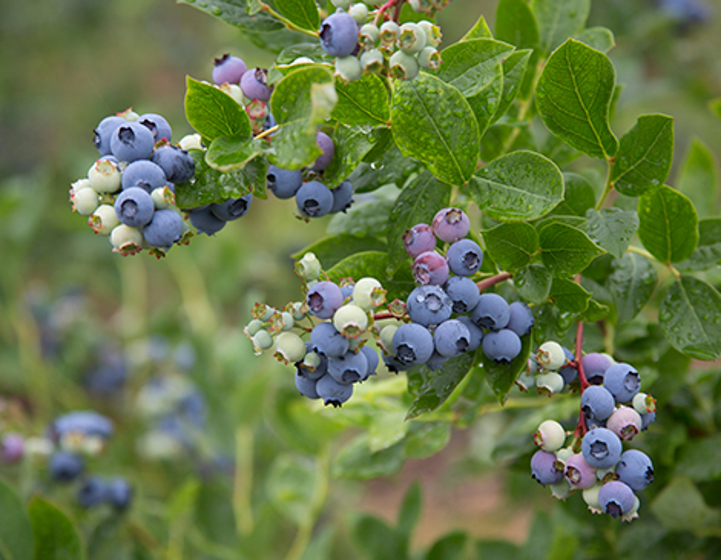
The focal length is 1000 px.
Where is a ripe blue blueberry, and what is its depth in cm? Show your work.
Pixel: (132, 141)
Endpoints: (111, 141), (154, 143)
Size in pixels = sqrt((154 - 111)^2 + (143 - 141)^2) = 43 px
Physical size ≈ 1.5 cm
Depth = focal length * physical size / size in pixels = 1000 * 1.5 / 43 = 34.9 cm
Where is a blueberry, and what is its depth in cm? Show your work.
Pixel: (339, 34)
Endpoints: (338, 56), (339, 13)
Size in pixels = sqrt((339 - 338)^2 + (56 - 13)^2) = 43 px
Physical size ≈ 1.5 cm
Depth = focal length * physical size / size in pixels = 1000 * 1.5 / 43 = 34.9 cm
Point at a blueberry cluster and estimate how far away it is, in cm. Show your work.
Pixel: (597, 438)
Endpoints: (594, 353), (600, 513)
Size in pixels = sqrt((600 - 594)^2 + (513 - 353)^2) = 160 px
Physical size ≈ 5.7 cm
Depth = focal length * physical size / size in pixels = 1000 * 5.7 / 160 = 35.6 cm
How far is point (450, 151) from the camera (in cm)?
36.8
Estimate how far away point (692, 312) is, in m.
0.42
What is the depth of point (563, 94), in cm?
38.0
